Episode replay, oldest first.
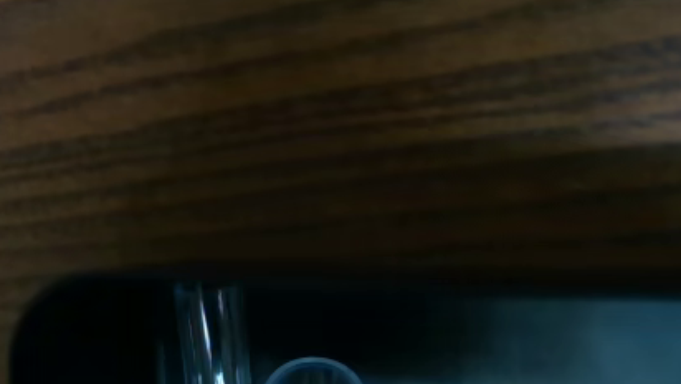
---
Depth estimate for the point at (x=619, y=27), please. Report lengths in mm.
About 124 mm
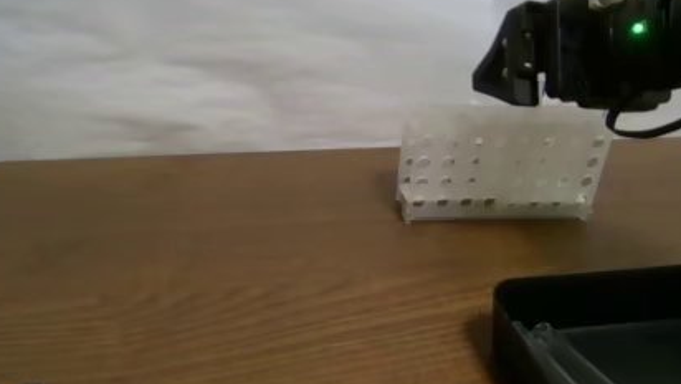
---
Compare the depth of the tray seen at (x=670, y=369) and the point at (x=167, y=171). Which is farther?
The point at (x=167, y=171)
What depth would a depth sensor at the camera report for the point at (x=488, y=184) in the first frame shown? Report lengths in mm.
About 129 mm
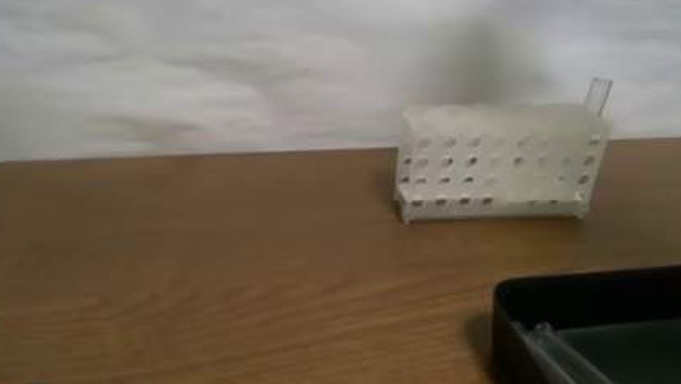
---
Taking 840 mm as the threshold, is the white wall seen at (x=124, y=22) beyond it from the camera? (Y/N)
N
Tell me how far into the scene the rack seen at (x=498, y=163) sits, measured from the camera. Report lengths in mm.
About 487 mm
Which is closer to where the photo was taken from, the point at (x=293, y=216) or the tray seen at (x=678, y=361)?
The tray seen at (x=678, y=361)
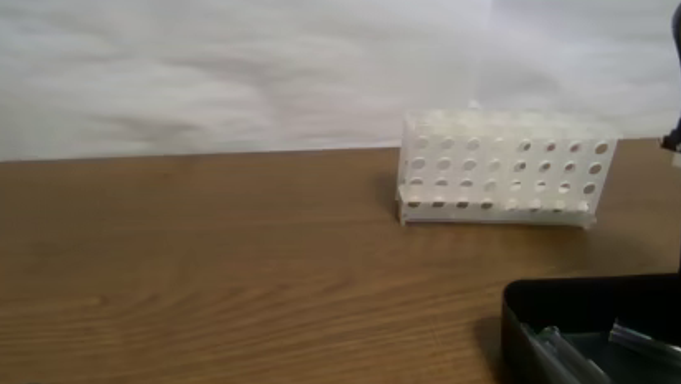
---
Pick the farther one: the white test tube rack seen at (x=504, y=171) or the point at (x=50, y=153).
The point at (x=50, y=153)
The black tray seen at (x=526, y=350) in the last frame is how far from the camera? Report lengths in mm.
About 308 mm
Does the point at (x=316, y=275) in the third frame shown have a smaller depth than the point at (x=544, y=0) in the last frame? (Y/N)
Y
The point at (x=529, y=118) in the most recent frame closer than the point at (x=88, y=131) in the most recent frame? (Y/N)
Y
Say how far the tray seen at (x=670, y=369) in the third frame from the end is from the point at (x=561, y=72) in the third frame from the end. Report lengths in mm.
About 204 mm
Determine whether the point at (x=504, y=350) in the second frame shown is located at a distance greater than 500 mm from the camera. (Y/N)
N
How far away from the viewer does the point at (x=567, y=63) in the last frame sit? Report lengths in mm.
About 654 mm
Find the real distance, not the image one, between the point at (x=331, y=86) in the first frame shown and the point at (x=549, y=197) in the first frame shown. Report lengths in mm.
About 58 mm
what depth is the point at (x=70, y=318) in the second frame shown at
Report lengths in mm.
About 366 mm
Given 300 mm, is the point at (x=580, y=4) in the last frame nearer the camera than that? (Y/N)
N
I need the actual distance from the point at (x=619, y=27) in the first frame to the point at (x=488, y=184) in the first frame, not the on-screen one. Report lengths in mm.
About 44 mm
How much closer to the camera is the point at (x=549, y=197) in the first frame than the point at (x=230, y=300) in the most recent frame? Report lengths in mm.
265 mm
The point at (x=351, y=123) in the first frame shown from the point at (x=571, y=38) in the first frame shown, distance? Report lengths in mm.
About 53 mm
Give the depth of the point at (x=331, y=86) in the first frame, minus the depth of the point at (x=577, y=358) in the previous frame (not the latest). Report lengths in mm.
-207 mm
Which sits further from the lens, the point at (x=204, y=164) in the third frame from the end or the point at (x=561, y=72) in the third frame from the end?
The point at (x=204, y=164) in the third frame from the end
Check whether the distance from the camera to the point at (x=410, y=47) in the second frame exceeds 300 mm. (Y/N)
Y
